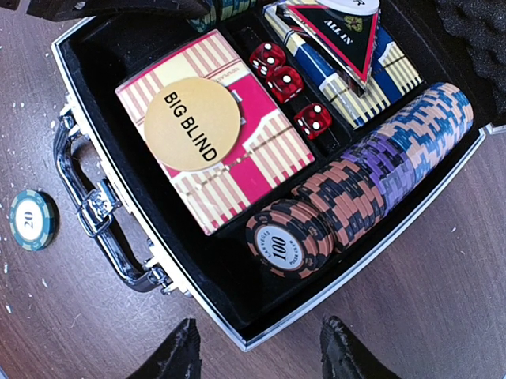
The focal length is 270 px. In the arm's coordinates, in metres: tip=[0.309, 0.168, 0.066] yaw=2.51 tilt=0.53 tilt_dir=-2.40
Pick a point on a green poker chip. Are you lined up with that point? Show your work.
Green poker chip: at (32, 217)
Going straight down, the gripper lands at: (254, 307)
Offset right in the image ~ -0.140 m
Offset up in the image ~ 0.041 m
Image right, in the arm's axes = (cos(yaw), sin(yaw)) = (cos(2.51), sin(2.51)) = (-0.807, 0.590)
Image up, in the arm's axes = (-sin(yaw), cos(yaw)) = (-0.590, -0.807)
Move = offset right * image right + offset up * image up = -0.140 * (-0.807, 0.590) + 0.041 * (-0.590, -0.807) = (0.089, -0.116) m
New position = tip + move = (0.309, 0.168) + (0.089, -0.116) = (0.398, 0.052) m
Distance to move = sqrt(0.089**2 + (-0.116)**2) = 0.146 m
Lined up (within 0.02 m)? 0.146 >= 0.02, so no
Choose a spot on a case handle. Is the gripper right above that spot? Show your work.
Case handle: at (96, 205)
Going straight down, the gripper lands at: (254, 307)
Offset right in the image ~ -0.080 m
Offset up in the image ~ 0.050 m
Image right, in the arm's axes = (cos(yaw), sin(yaw)) = (cos(2.51), sin(2.51)) = (-0.807, 0.590)
Image up, in the arm's axes = (-sin(yaw), cos(yaw)) = (-0.590, -0.807)
Move = offset right * image right + offset up * image up = -0.080 * (-0.807, 0.590) + 0.050 * (-0.590, -0.807) = (0.035, -0.088) m
New position = tip + move = (0.309, 0.168) + (0.035, -0.088) = (0.344, 0.080) m
Distance to move = sqrt(0.035**2 + (-0.088)**2) = 0.095 m
Lined up (within 0.02 m)? 0.095 >= 0.02, so no
